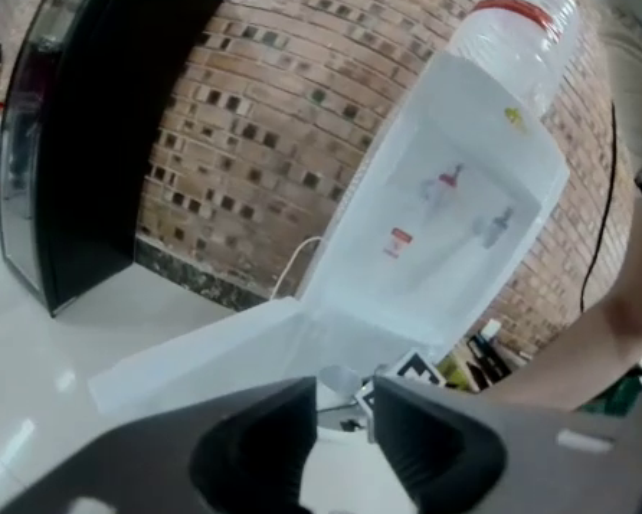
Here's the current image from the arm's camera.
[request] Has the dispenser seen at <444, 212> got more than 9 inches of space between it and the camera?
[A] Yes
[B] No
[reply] A
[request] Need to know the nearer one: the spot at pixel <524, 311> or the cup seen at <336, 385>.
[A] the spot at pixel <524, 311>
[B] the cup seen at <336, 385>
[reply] B
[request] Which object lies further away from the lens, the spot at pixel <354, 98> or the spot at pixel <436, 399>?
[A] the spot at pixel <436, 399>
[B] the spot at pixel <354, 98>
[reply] B
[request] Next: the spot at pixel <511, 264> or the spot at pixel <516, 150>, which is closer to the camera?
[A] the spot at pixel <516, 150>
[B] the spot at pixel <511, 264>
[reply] A
